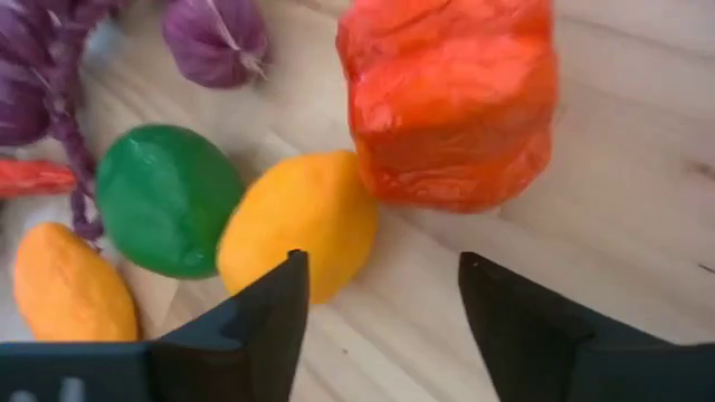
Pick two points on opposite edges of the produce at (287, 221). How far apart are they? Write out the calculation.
Actual size ≈ 5.7 cm
Opposite edges: (234, 215), (374, 232)
Size in pixels = √((374 − 234)² + (232 − 215)²) = 141 px
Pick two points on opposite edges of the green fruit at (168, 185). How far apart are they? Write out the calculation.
Actual size ≈ 6.8 cm
Opposite edges: (141, 264), (188, 129)
Size in pixels = √((188 − 141)² + (264 − 129)²) = 143 px
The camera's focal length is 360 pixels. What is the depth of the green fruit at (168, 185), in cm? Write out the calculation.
Distance from the camera = focal length × actual size / size in pixels = 360 × 6.8 / 143 = 17.1 cm
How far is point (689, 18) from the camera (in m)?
0.11
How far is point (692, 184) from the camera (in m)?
0.11
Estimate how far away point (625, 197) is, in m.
0.12
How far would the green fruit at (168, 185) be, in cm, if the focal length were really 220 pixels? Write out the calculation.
Distance from the camera = focal length × actual size / size in pixels = 220 × 6.8 / 143 = 10.5 cm
